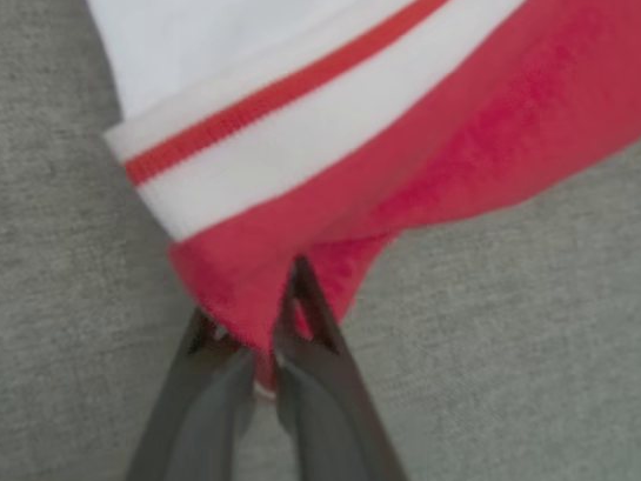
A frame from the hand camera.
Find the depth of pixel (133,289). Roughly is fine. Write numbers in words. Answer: ten centimetres
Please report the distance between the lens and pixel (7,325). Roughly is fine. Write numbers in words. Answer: ten centimetres
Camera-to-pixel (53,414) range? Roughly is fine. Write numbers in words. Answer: ten centimetres
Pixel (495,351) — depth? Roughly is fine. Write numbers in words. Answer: fourteen centimetres
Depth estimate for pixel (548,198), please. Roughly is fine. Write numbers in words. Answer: fourteen centimetres
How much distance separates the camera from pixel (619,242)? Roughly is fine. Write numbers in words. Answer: fifteen centimetres
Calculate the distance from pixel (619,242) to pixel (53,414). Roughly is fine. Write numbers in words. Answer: fourteen centimetres
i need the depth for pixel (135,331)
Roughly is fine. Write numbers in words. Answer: ten centimetres
